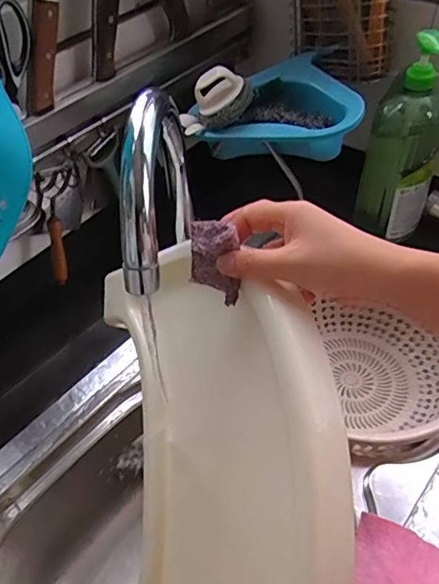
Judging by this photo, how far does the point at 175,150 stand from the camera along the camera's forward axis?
46.0cm

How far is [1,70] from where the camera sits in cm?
55.5

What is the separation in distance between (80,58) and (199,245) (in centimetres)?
41.5

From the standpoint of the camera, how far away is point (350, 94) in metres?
0.661

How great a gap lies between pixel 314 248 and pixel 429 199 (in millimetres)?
564

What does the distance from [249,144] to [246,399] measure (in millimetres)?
419

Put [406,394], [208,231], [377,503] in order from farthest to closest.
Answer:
[406,394] > [377,503] > [208,231]

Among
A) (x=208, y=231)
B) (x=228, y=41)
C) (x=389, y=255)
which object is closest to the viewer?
(x=389, y=255)

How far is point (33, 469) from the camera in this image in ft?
1.910

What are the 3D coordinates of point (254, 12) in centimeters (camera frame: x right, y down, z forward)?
(5.5, -44.7, 85.0)

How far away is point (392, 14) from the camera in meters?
0.726

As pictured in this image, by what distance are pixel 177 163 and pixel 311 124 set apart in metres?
0.275

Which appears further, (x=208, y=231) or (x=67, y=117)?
(x=67, y=117)

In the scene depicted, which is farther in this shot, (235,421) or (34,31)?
(34,31)

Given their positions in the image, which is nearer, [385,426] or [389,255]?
[389,255]

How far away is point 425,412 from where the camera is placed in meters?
0.689

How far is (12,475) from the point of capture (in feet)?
1.874

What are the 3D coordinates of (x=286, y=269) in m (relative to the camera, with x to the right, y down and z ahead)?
(0.045, -0.015, 0.350)

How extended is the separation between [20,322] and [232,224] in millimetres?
587

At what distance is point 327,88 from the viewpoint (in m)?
0.682

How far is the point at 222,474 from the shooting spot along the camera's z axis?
0.403 meters

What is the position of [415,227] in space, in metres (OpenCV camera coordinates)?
(0.301, -0.098, 0.799)

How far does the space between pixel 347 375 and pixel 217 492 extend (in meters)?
0.389
